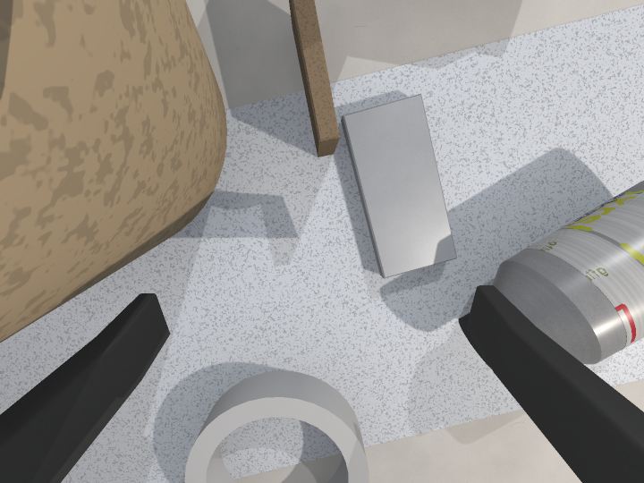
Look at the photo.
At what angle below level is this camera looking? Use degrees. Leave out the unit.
83
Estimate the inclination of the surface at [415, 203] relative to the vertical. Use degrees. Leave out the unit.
90
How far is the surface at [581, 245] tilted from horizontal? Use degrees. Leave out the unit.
66
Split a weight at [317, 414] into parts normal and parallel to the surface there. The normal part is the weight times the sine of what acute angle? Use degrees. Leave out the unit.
90
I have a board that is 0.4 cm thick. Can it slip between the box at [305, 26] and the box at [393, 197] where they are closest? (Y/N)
Y.
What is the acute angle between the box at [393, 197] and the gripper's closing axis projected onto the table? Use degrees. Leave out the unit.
76
